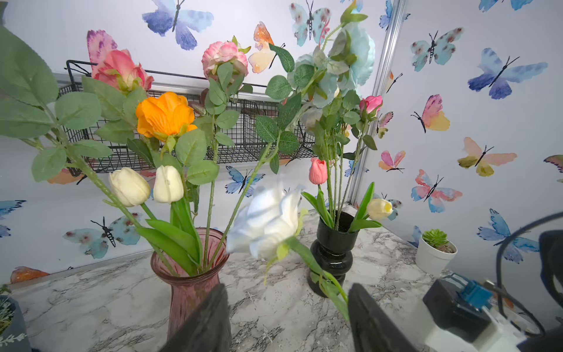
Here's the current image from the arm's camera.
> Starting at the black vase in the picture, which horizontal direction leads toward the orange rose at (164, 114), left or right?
left
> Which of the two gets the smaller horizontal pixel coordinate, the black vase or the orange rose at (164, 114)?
the orange rose
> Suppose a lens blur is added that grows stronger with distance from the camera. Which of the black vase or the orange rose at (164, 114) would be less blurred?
the orange rose
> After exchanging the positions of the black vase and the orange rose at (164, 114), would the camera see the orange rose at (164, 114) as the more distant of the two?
yes
